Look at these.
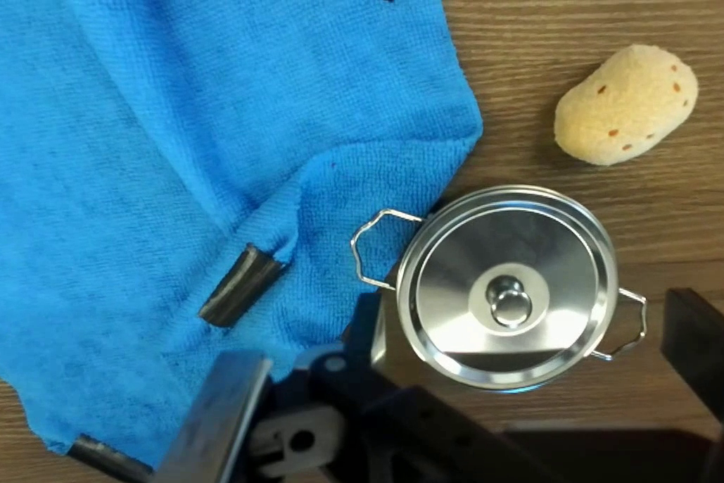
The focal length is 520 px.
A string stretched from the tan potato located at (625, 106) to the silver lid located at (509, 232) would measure 0.069 metres.
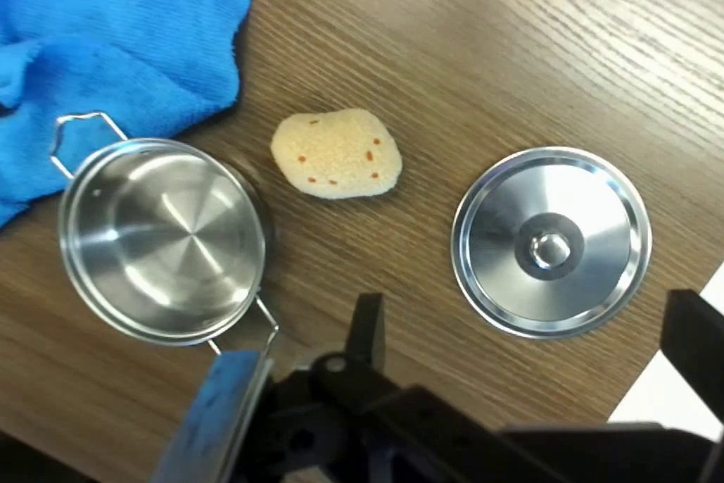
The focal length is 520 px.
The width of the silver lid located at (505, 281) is 0.102 metres.
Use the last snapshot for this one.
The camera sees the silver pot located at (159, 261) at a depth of 0.267 metres.
